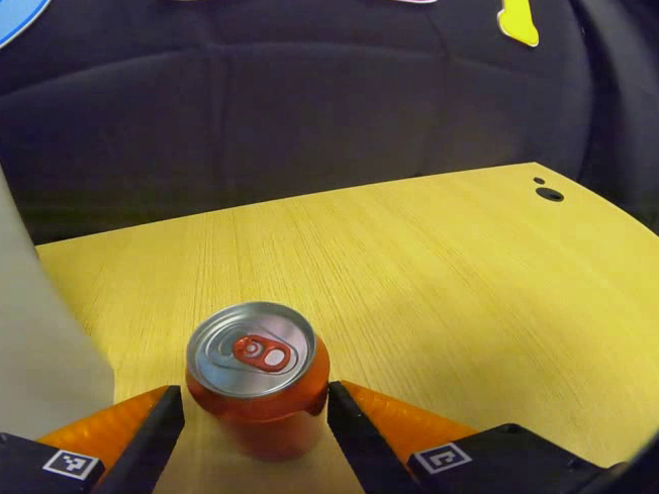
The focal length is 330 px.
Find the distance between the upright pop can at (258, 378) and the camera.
10.6cm.
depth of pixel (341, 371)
24.1cm.
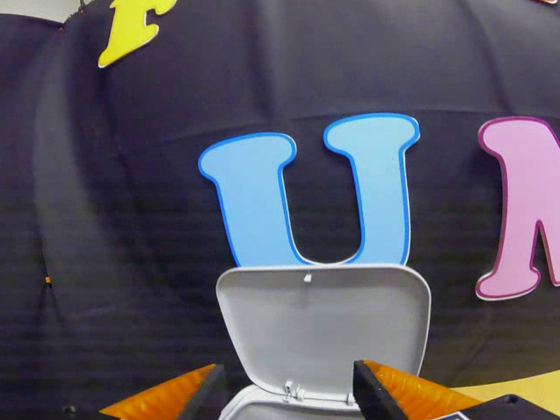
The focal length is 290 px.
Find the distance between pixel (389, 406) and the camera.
7.8cm.
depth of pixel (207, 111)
43.6cm.
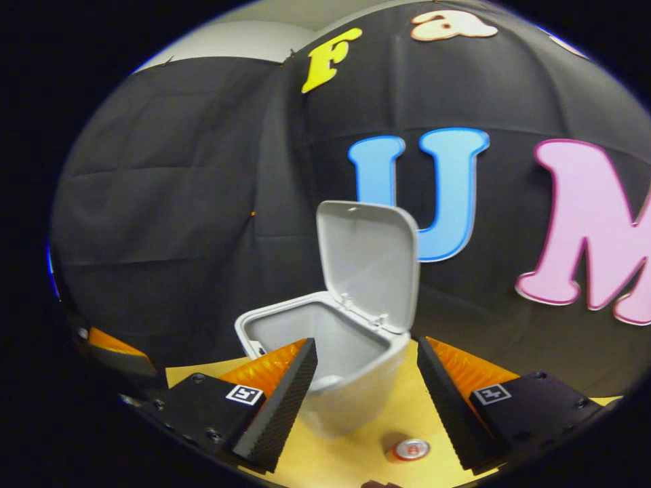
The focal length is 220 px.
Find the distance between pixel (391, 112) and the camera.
39.6cm.
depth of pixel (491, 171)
26.2cm.
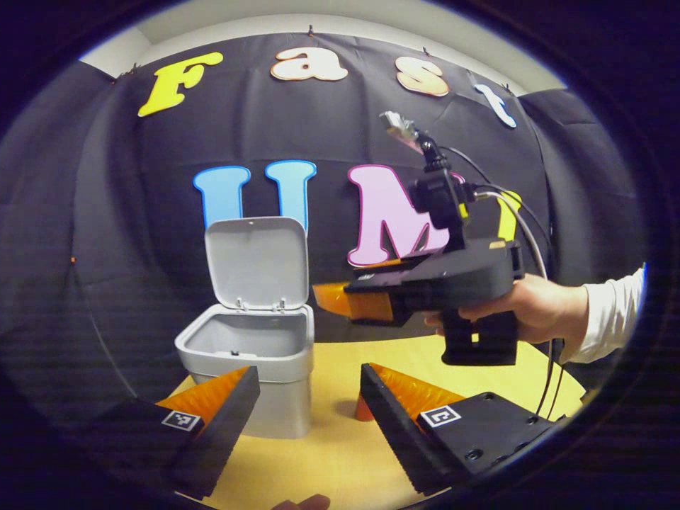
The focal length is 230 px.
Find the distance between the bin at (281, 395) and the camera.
26.5cm.
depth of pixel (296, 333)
45.1cm.
